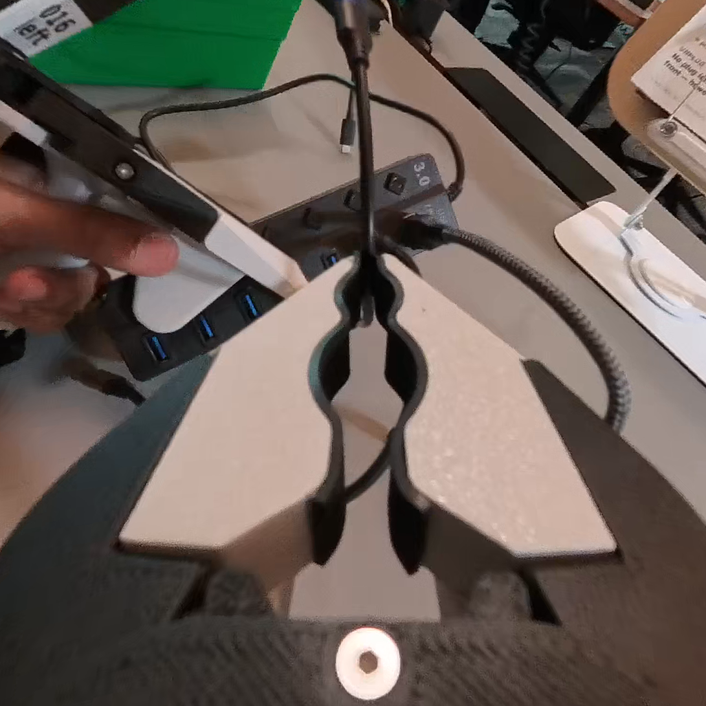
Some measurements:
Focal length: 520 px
The straight-line distance between the surface at (668, 327) and the white-based stand near (657, 287) is 44 mm.
From the viewpoint of this photo, the plug near (348, 11) is 125 mm away.
In camera coordinates, the hub near (327, 220) has a depth of 244 mm.
Along the camera's viewing axis, the surface at (523, 156) is 576 mm out.
Between the hub near (327, 220) and the plug near (348, 11), the distance is 122 mm.
